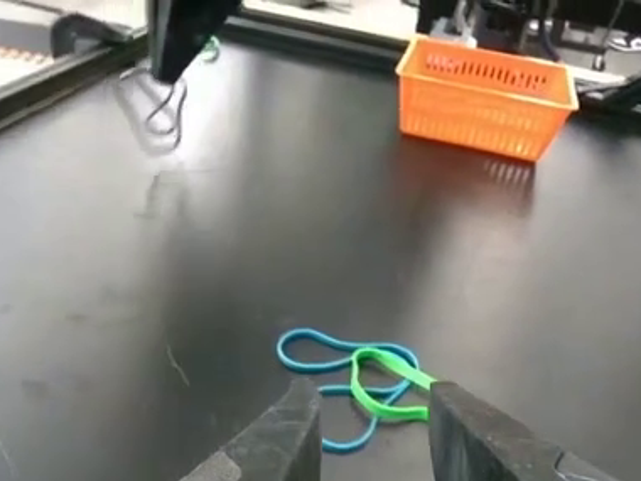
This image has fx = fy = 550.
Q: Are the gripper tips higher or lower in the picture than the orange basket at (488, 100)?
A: lower
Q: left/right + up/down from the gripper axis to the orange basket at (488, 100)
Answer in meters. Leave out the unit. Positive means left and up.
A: (-0.120, 0.064)
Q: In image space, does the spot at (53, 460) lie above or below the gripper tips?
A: below
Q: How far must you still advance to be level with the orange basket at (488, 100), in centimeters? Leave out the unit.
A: 38.0
